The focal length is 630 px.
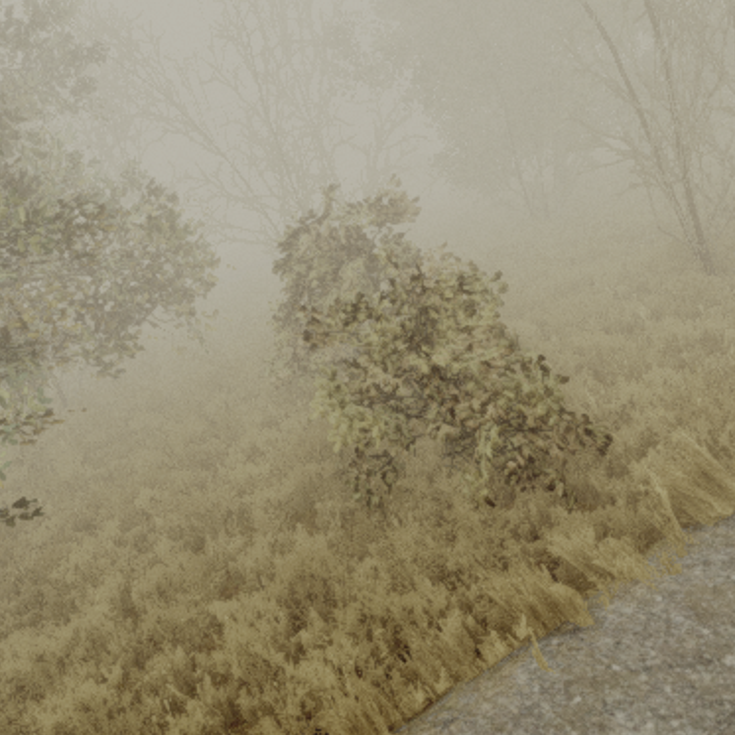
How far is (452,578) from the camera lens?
17.8 feet

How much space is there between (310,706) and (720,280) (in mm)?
8703

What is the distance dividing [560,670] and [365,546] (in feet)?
8.08

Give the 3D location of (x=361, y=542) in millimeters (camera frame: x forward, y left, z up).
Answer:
(6064, 111, -1634)

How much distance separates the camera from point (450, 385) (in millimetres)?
6298

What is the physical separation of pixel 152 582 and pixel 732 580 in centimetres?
474

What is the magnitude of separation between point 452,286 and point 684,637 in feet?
10.5

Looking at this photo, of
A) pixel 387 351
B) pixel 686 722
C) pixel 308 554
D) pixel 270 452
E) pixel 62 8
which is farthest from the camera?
pixel 62 8

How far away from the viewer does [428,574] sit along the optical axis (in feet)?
18.0

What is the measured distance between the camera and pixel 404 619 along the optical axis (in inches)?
192

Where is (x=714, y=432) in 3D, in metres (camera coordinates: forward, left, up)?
(6.07, -2.91, -0.54)

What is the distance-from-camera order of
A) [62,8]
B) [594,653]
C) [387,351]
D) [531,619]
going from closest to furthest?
[594,653]
[531,619]
[387,351]
[62,8]

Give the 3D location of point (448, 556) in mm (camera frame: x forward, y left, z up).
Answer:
(5498, -612, -1559)

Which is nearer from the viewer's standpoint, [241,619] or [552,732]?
[552,732]

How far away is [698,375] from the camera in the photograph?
641 centimetres

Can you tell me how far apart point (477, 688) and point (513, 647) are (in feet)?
1.81

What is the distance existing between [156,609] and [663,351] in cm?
667

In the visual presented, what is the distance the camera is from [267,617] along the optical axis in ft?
16.6

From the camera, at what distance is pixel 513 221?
781 inches

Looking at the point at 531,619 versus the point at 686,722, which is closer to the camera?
the point at 686,722

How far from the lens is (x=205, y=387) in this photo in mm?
12566

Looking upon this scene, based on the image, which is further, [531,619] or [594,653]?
[531,619]
